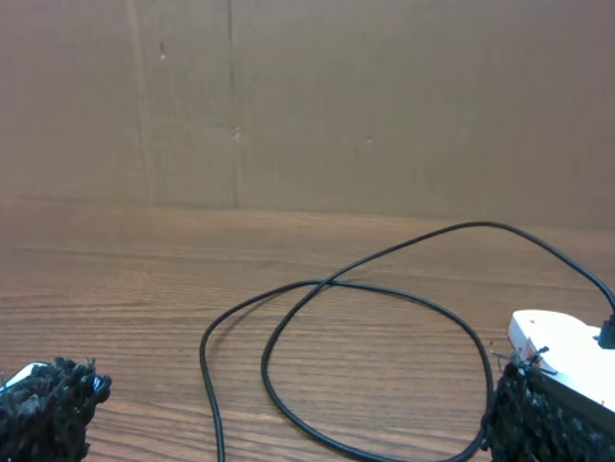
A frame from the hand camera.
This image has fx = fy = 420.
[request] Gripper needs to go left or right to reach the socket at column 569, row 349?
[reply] Right
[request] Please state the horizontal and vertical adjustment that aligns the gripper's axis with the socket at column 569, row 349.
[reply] Right 0.189 m and down 0.125 m
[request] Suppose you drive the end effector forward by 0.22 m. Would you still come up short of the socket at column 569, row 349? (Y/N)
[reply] N
